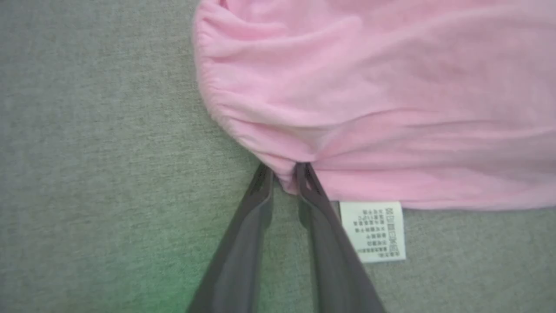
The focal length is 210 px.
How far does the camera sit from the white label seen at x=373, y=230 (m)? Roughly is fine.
It's roughly 0.09 m from the lens.
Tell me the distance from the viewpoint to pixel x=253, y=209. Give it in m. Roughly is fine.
It's roughly 0.07 m from the lens.
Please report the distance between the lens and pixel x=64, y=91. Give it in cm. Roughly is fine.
Looks like 10 cm.
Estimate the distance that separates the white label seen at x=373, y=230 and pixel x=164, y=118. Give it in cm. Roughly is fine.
Straight line: 11 cm.
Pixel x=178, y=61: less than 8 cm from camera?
No.
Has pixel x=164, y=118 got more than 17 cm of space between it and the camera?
No.
